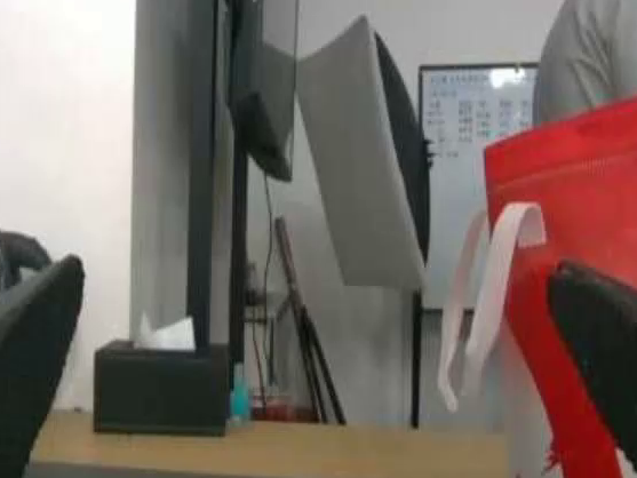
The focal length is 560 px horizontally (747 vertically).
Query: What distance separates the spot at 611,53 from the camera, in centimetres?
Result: Somewhere near 114.0 centimetres.
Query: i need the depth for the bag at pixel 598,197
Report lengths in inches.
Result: The camera is 14.6 inches from the bag at pixel 598,197.
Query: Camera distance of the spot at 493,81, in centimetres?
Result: The camera is 287.9 centimetres from the spot at 493,81.
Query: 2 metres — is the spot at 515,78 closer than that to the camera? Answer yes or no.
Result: no
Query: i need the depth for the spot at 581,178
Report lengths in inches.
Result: The spot at 581,178 sits about 14.9 inches away.
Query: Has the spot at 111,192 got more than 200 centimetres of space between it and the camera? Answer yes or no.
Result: no
